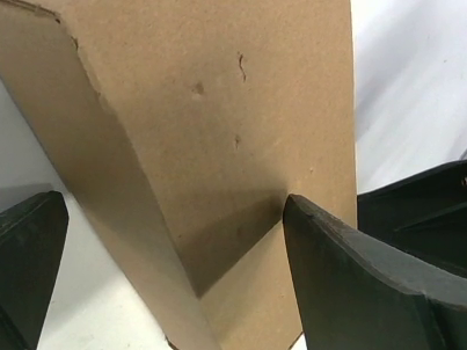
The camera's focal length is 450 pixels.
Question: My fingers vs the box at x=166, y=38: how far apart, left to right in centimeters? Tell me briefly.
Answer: That's 0.2 centimetres right.

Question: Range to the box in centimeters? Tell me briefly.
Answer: It's 9.3 centimetres away.

